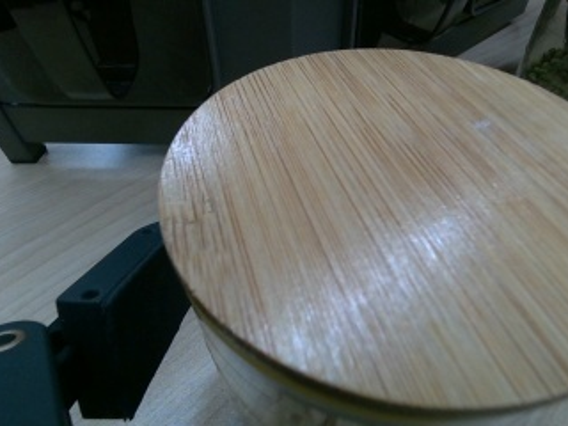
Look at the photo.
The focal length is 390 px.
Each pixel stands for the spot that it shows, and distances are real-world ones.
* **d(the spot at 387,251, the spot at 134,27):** 6.5 inches
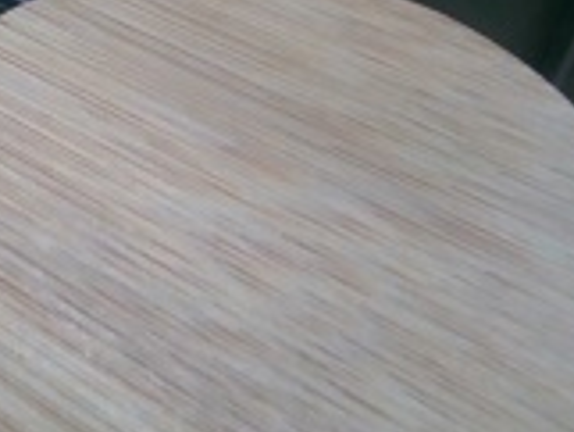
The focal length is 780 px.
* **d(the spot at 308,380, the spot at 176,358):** 0.4 inches
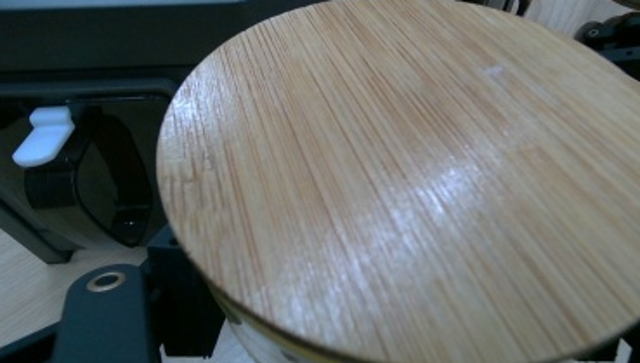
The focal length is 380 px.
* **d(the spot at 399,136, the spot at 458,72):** 0.9 inches
